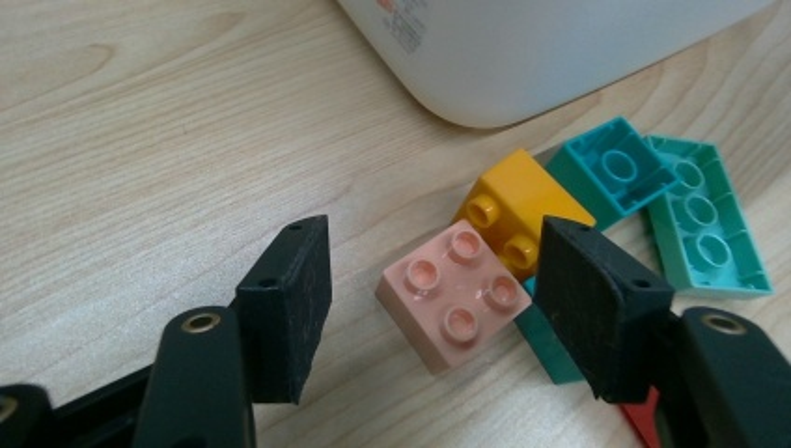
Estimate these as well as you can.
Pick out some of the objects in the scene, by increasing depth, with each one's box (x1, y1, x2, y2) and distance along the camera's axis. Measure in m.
pink toy brick: [377, 220, 532, 373]; 0.112 m
yellow toy brick: [453, 149, 595, 282]; 0.114 m
white plastic container: [340, 0, 772, 127]; 0.123 m
teal toy brick: [515, 276, 584, 385]; 0.124 m
teal toy brick: [547, 118, 679, 230]; 0.147 m
teal toy brick: [645, 136, 772, 299]; 0.149 m

